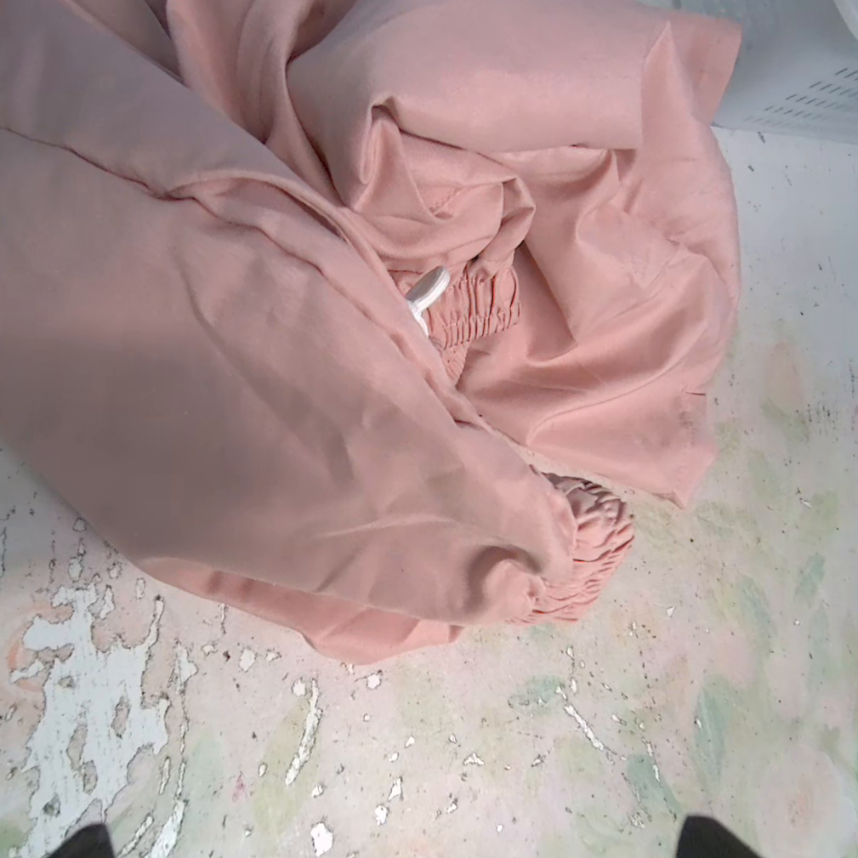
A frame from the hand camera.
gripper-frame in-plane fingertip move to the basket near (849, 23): right: 10 inches, up: 7 inches
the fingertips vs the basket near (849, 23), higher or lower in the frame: lower
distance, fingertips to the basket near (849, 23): 17 inches
